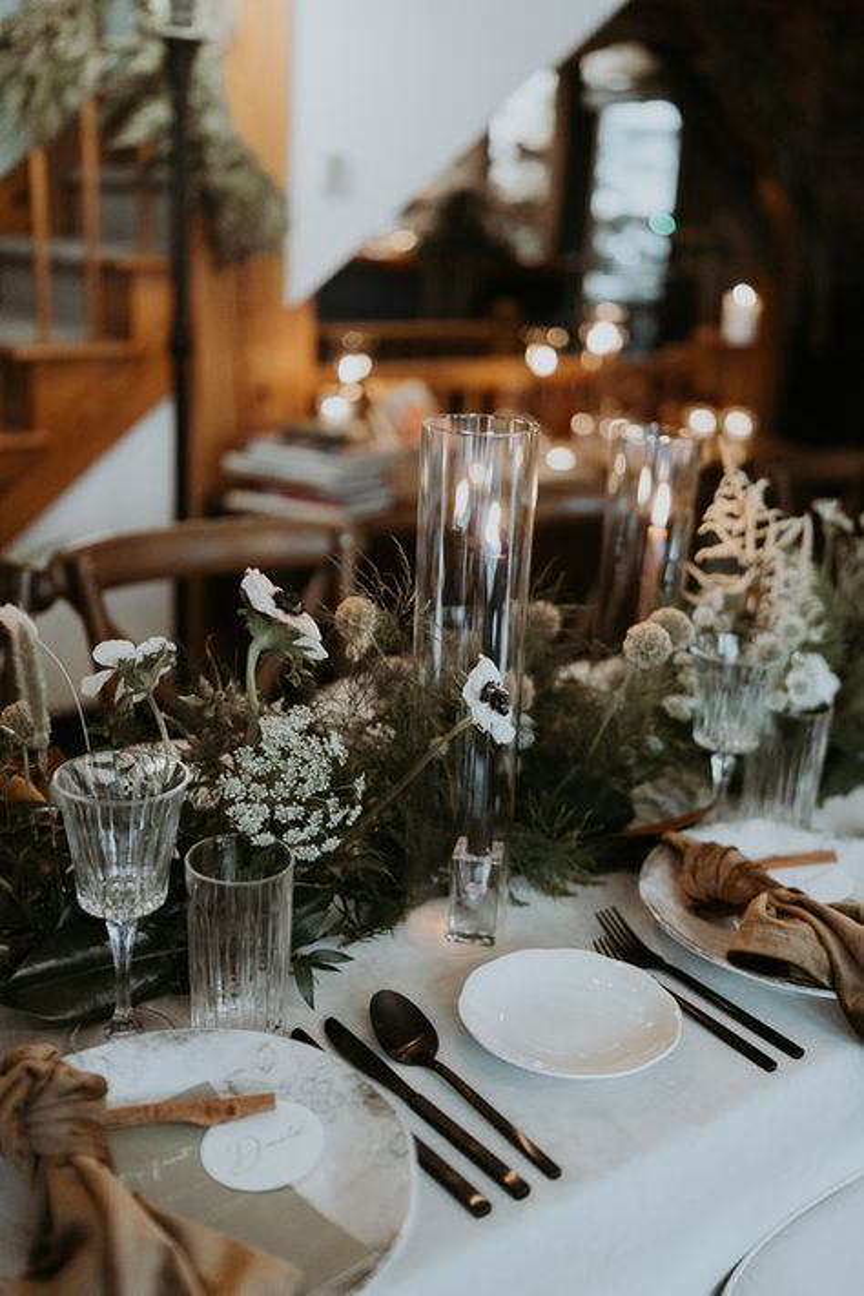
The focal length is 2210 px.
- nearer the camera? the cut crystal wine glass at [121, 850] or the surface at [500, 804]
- The cut crystal wine glass at [121, 850]
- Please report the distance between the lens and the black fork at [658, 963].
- 4.7 ft
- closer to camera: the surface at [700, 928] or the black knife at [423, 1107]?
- The black knife at [423, 1107]
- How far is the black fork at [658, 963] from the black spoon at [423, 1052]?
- 0.7 ft
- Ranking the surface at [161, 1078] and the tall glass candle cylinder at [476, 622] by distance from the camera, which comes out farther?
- The tall glass candle cylinder at [476, 622]
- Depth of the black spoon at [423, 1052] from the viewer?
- 4.3 ft
